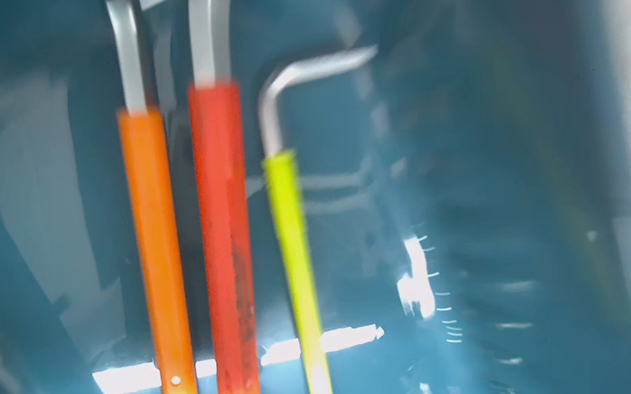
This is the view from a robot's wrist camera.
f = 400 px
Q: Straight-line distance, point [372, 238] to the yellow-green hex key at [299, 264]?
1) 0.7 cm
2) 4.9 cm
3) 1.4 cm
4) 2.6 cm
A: 4
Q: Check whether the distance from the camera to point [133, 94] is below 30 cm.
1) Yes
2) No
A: 1
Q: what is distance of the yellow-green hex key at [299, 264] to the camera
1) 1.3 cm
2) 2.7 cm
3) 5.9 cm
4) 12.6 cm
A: 4
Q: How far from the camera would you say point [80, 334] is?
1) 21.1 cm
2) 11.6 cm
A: 2
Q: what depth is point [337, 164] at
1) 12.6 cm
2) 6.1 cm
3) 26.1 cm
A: 1
